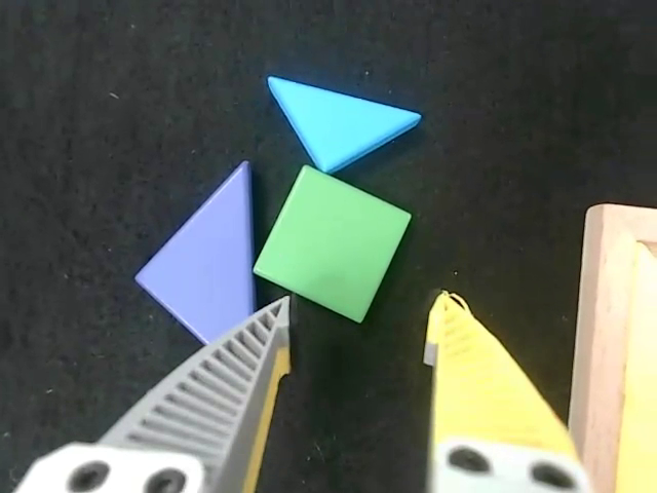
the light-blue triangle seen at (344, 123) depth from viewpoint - 14 cm
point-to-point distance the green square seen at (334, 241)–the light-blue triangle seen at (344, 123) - 3 cm
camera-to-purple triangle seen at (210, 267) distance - 13 cm
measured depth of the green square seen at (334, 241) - 13 cm
